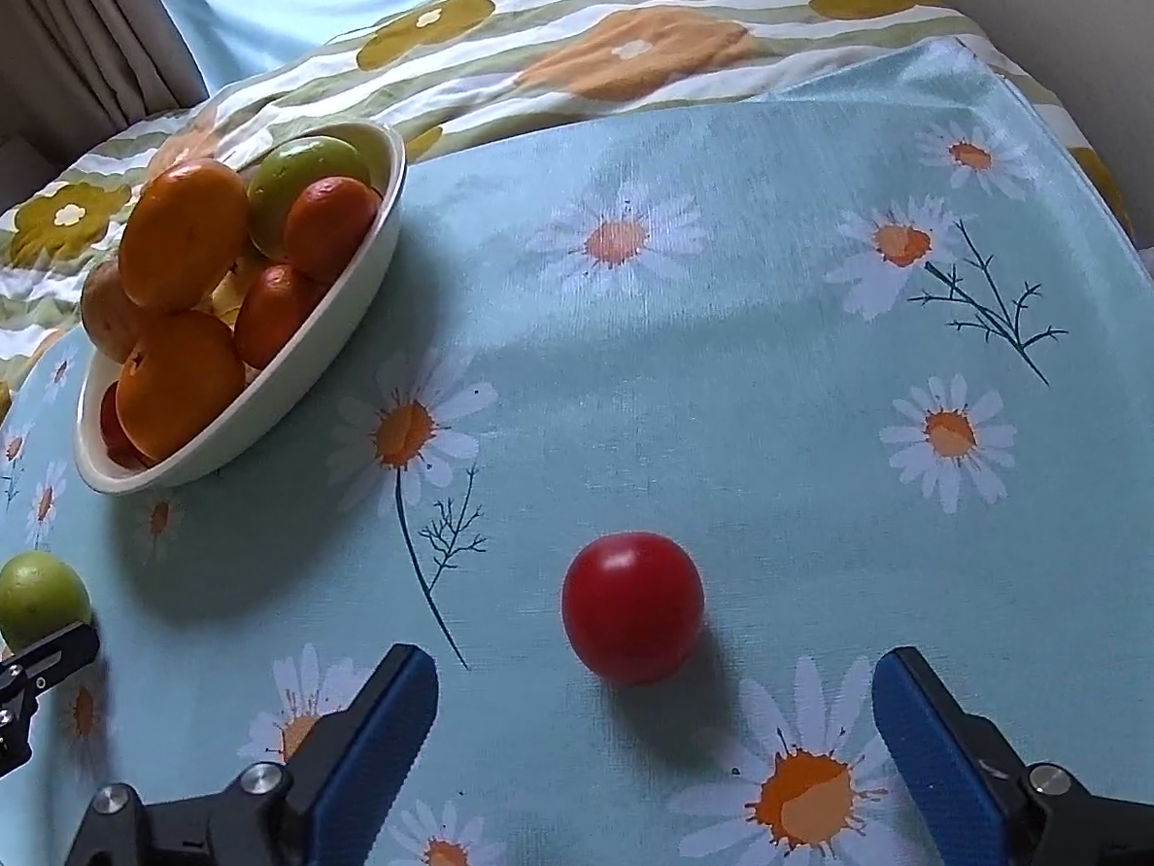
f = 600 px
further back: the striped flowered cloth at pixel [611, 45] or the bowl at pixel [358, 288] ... striped flowered cloth
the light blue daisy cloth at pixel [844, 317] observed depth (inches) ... 6.6
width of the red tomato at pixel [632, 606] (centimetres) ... 3.0
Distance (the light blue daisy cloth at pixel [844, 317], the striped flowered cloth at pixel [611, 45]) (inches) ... 25.9
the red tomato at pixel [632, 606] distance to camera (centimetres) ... 11.8
